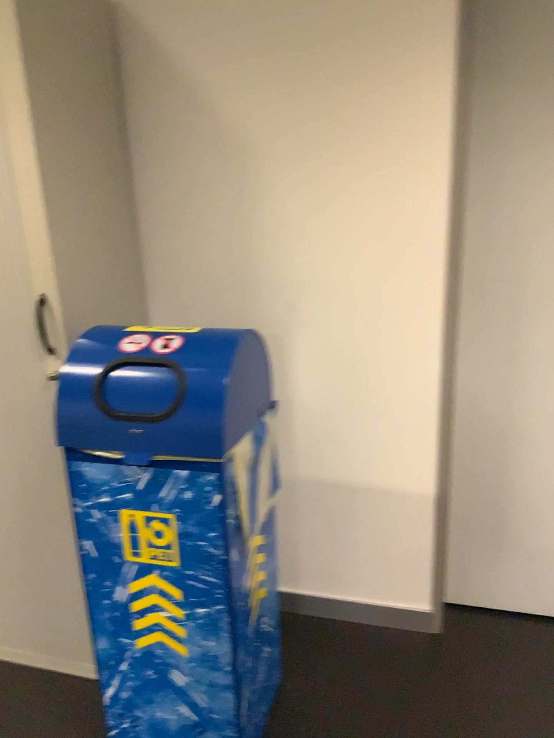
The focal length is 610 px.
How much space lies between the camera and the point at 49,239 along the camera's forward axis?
144 cm

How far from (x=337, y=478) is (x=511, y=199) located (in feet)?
3.12

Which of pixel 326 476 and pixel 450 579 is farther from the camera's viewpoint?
pixel 450 579

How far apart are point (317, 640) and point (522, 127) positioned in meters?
1.63

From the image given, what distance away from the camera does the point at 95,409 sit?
4.23 ft

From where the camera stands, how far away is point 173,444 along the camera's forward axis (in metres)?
1.24

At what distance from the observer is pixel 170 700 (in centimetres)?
147

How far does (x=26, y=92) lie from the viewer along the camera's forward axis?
1.35 metres

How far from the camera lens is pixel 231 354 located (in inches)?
50.2

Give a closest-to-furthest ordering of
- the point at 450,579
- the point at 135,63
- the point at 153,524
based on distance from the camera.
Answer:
the point at 153,524 < the point at 135,63 < the point at 450,579

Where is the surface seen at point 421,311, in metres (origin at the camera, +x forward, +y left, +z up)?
(1.69, -0.40, 0.14)

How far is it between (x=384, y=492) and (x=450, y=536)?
321mm

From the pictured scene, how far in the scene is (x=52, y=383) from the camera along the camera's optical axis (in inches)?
62.5

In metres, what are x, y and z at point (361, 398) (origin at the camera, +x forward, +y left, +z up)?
(1.81, -0.25, -0.11)

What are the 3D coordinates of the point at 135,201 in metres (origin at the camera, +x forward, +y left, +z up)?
(1.81, 0.41, 0.47)

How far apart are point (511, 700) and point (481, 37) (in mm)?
1771

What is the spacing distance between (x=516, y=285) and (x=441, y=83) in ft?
1.91

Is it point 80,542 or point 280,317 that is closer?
point 80,542

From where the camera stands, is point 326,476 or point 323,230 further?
point 326,476

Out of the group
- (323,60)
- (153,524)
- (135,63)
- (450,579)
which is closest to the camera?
(153,524)

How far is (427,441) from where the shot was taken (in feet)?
5.89

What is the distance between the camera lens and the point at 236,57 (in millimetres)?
1607

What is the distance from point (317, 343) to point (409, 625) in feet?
3.19
